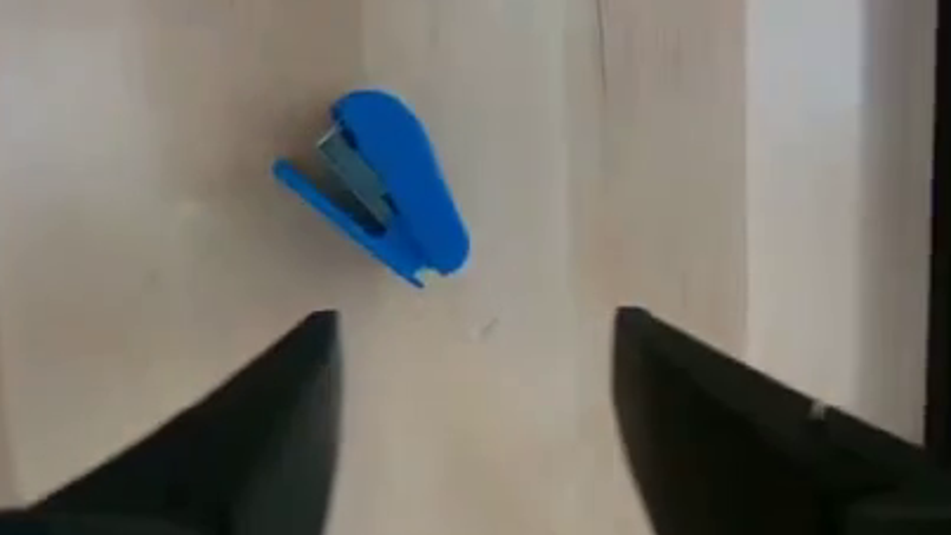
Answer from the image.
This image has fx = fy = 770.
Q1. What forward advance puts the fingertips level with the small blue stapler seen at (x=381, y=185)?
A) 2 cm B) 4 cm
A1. B) 4 cm

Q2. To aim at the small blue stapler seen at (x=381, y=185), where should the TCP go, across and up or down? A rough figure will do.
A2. Left: 2 cm, up: 1 cm.

